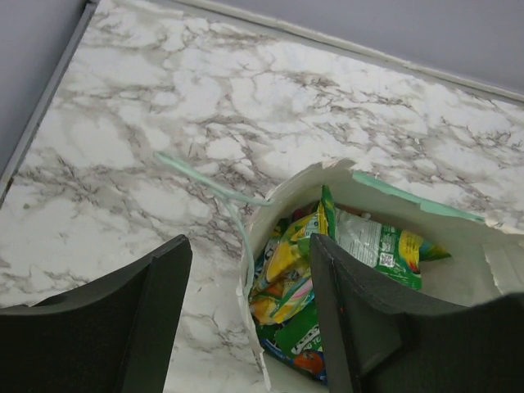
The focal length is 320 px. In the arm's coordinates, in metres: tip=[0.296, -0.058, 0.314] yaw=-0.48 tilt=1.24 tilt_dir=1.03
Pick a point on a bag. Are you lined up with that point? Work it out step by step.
Bag: at (485, 269)
Going straight down, the gripper lands at: (219, 293)
Offset right in the picture ~ 0.228 m
Offset up in the picture ~ 0.006 m
Picture right, in the arm's axes = (cos(yaw), sin(yaw)) = (cos(-0.48), sin(-0.48)) = (0.887, -0.462)
Picture up, in the arm's axes = (-sin(yaw), cos(yaw)) = (0.462, 0.887)
Move = offset right * picture right + offset up * picture up = 0.228 * (0.887, -0.462) + 0.006 * (0.462, 0.887) = (0.205, -0.100) m
New position = tip + move = (0.296, -0.058) + (0.205, -0.100) = (0.501, -0.158) m
Length of the move = sqrt(0.205**2 + (-0.100)**2) = 0.228 m
Lined up (within 0.02 m)? 0.228 >= 0.02, so no
